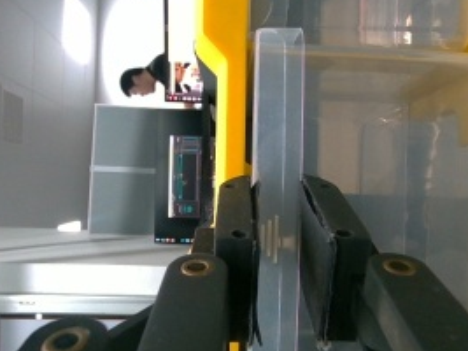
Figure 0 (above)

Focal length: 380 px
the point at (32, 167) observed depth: 259.2 centimetres
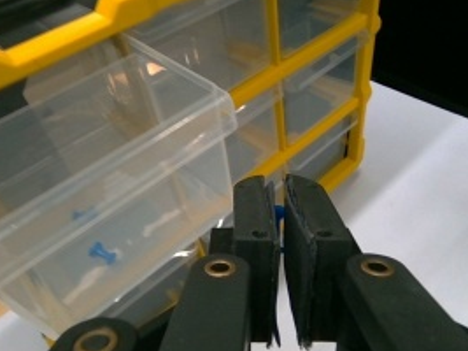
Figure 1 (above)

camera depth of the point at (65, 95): 18.5 centimetres
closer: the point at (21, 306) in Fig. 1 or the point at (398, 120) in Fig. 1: the point at (21, 306) in Fig. 1
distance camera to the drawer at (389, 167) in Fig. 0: 11.6 centimetres
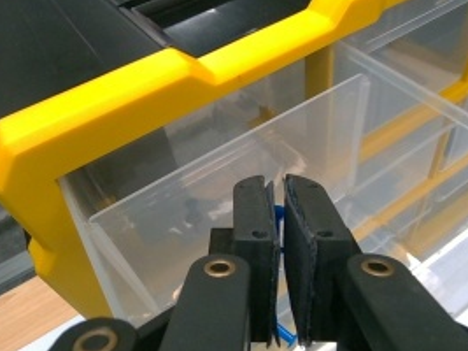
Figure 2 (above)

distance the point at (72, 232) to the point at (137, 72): 5.9 centimetres
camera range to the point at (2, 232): 136.3 centimetres
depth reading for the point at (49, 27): 15.8 centimetres
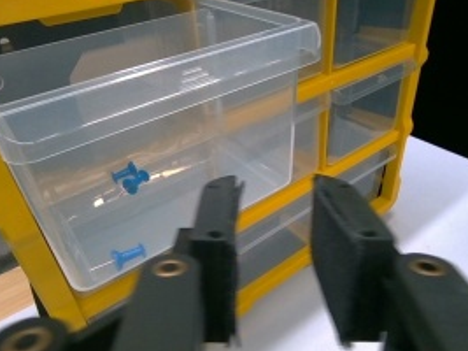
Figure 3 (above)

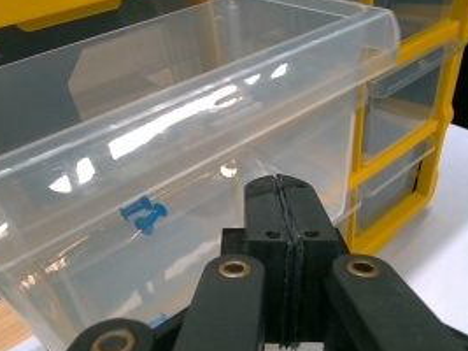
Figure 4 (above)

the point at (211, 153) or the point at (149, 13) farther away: the point at (149, 13)
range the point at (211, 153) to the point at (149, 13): 10.7 centimetres
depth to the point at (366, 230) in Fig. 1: 44.0 centimetres
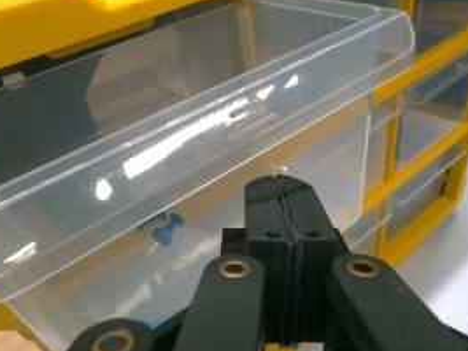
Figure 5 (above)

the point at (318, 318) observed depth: 8.4 centimetres
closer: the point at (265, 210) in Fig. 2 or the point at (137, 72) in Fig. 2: the point at (265, 210) in Fig. 2
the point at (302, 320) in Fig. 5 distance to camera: 8.4 centimetres
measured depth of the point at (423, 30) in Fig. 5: 24.6 centimetres
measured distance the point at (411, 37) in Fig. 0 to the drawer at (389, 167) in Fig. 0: 3.9 centimetres
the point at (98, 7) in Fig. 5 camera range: 11.6 centimetres
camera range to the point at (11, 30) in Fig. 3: 16.8 centimetres
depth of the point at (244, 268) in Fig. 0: 7.8 centimetres
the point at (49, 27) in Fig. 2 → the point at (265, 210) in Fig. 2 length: 12.9 centimetres
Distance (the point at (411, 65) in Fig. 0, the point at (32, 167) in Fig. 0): 286.9 centimetres
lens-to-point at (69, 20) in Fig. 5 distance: 11.2 centimetres
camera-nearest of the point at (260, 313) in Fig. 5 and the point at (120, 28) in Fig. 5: the point at (260, 313) in Fig. 5
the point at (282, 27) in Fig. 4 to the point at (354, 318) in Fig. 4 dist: 10.8 centimetres
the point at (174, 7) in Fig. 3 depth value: 20.6 centimetres
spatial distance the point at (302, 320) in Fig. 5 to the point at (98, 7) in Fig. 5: 10.6 centimetres
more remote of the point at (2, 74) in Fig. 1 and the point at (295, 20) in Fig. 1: the point at (295, 20) in Fig. 1
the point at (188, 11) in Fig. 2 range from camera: 17.2 centimetres
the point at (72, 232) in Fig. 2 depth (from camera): 13.2 centimetres
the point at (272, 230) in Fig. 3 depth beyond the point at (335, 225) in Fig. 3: 25.2 centimetres
